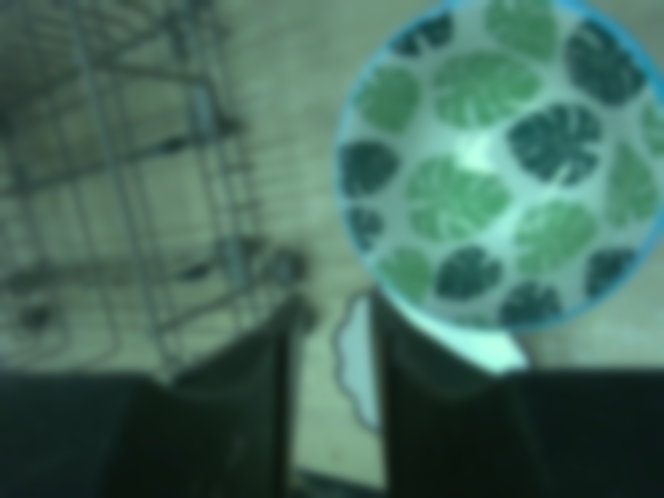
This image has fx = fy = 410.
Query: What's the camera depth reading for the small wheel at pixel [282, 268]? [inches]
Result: approx. 13.1 inches
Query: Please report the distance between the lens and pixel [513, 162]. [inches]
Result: approx. 7.2 inches
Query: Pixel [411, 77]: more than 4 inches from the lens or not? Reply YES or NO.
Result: YES
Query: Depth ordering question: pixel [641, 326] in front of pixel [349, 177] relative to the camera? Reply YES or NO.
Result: NO
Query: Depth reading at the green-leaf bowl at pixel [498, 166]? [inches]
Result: approx. 7.3 inches
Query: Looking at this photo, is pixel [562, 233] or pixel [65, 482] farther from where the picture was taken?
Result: pixel [562, 233]
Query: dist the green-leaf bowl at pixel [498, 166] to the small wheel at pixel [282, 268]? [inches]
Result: approx. 7.7 inches
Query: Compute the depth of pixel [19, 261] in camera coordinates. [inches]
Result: approx. 22.9 inches
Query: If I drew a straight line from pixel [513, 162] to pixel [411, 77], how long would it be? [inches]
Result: approx. 2.4 inches
